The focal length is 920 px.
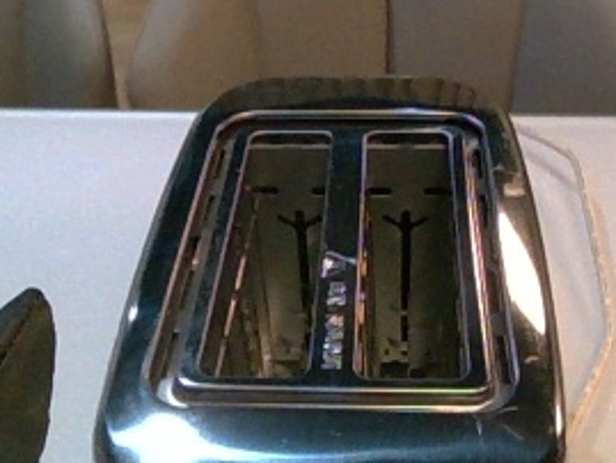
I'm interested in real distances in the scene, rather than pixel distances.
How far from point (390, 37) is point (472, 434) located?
2.258 feet

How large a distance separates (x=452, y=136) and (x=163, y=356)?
0.543 ft

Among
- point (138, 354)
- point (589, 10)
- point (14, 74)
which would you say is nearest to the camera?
point (138, 354)

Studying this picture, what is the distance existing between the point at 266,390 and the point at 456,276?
8.4cm

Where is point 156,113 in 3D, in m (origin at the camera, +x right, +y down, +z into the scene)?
(-0.133, -0.105, 0.806)

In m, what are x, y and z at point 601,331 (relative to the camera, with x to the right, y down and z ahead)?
(0.181, 0.061, 0.566)

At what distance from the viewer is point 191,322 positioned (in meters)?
0.330

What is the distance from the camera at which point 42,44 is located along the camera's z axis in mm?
924

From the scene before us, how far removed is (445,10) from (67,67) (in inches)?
15.03

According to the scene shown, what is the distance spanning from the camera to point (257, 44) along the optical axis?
897 mm

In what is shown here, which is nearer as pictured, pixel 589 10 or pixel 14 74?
pixel 589 10

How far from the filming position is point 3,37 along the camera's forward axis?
960 mm

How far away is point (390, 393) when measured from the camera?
295 mm

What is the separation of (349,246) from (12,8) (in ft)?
2.341

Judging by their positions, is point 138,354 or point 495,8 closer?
point 138,354

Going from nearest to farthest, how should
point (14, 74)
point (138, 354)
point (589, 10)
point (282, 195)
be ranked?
point (138, 354), point (282, 195), point (589, 10), point (14, 74)

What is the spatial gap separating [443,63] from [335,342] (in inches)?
25.39

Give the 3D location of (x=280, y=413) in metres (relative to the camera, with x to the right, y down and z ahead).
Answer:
(-0.008, 0.056, 0.292)

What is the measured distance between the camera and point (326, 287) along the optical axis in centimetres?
33.6

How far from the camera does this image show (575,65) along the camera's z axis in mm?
841

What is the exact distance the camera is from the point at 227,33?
0.869m

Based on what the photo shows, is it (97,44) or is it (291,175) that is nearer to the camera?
(291,175)

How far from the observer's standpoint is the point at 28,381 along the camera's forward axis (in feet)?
0.313
